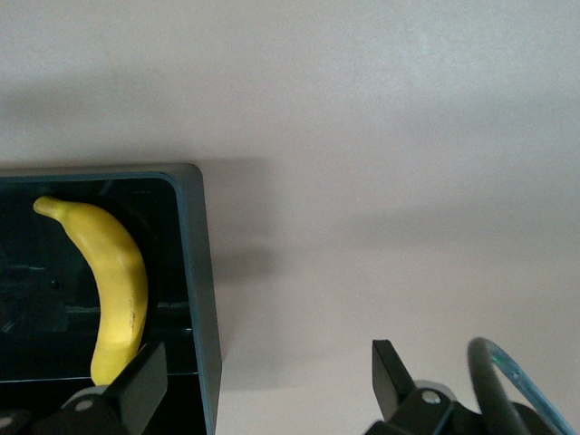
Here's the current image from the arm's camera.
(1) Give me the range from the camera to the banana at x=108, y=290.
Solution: 27.9 cm
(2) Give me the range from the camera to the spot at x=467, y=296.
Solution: 34.8 cm
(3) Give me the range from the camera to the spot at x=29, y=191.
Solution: 29.2 cm
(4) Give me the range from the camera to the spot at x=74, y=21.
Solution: 26.2 cm
